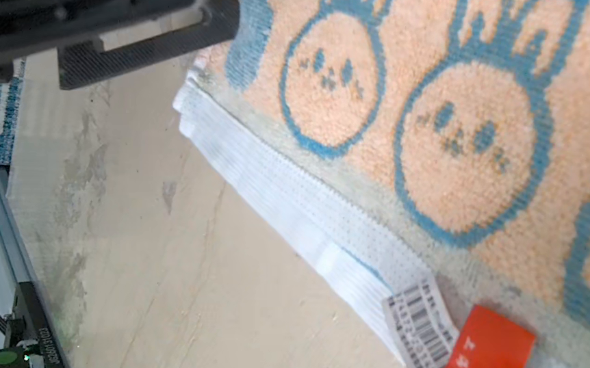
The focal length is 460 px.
**The point at (143, 327) and the tags at (468, 358): distance, in mm? A rough figure will do.**
231

**what is distance of the tags at (468, 358) to the camera
Measure in mm. A rough figure will do.**
102

**Let me know whether the point at (96, 230) is farther from the camera than 600 millimeters.**
no

**Guess how far the point at (313, 299) is from the lens. Measure in mm. A rough figure will do.**
172

**Q: distance between the point at (313, 299) and the point at (96, 230), in mm? A rough figure will do.**
239

**In three-dimensional space, how far apart are the point at (219, 99) and the point at (44, 124), in mm? A rough figure will do.**
316

